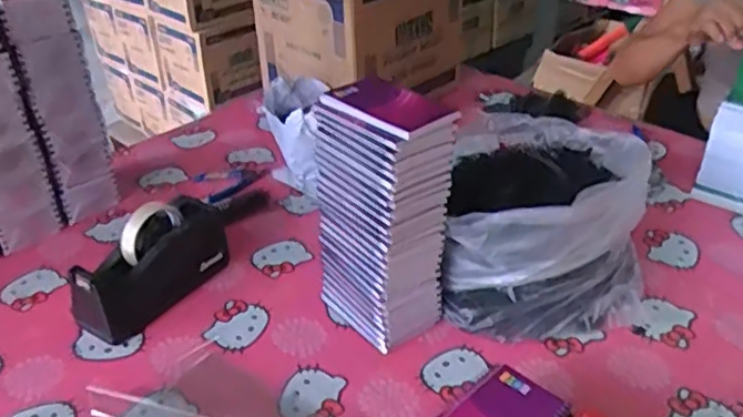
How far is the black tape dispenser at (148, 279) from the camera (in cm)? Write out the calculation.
Edges: (75, 321), (221, 210)
True size ≈ 23.1 cm
Size in the image = √((221 - 75)² + (321 - 210)²) = 183 px
Focal length ≈ 680 px
Distance = focal length × true size / size in the image = 680 × 23.1 / 183 = 85.8 cm
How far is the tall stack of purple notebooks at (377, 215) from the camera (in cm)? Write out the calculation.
Edges: (399, 87), (377, 349)
True size ≈ 30.8 cm
Size in the image = √((399 - 377)² + (349 - 87)²) = 263 px
Distance = focal length × true size / size in the image = 680 × 30.8 / 263 = 79.6 cm
